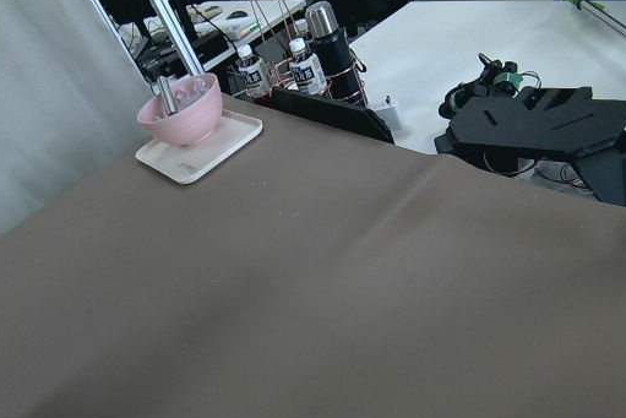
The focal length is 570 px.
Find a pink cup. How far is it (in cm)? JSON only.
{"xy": [185, 128], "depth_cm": 119.7}
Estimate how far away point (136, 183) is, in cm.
123.7
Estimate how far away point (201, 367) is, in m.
0.714
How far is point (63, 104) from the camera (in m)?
1.829
